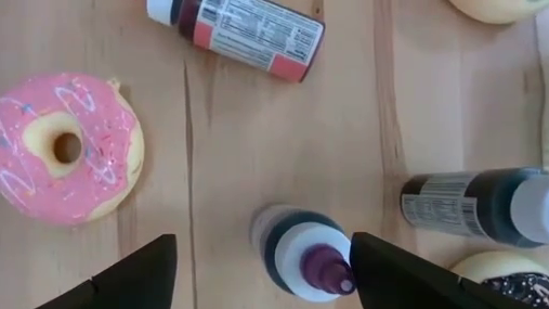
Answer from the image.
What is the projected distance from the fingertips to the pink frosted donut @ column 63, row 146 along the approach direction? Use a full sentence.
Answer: Along where the gripper points, the separation between its tips and the pink frosted donut @ column 63, row 146 is 10 centimeters.
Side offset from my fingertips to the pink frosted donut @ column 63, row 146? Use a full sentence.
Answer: The lateral shift required before the jaws line up with the pink frosted donut @ column 63, row 146 is 11 centimeters left.
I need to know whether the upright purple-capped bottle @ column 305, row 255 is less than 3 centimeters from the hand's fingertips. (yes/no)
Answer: Yes.
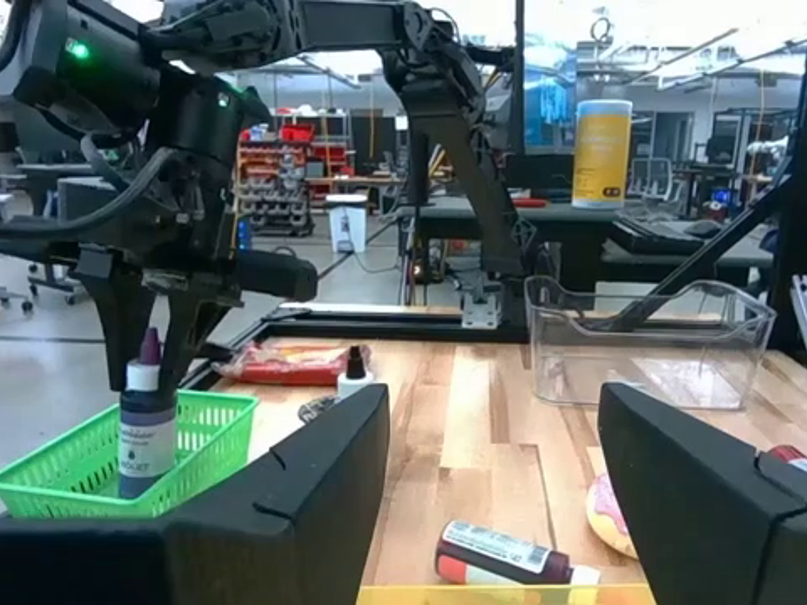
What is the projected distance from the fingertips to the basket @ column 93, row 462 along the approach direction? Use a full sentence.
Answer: Along where the gripper points, the separation between its tips and the basket @ column 93, row 462 is 24 centimeters.
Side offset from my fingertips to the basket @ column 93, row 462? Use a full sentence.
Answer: The lateral shift required before the jaws line up with the basket @ column 93, row 462 is 27 centimeters left.
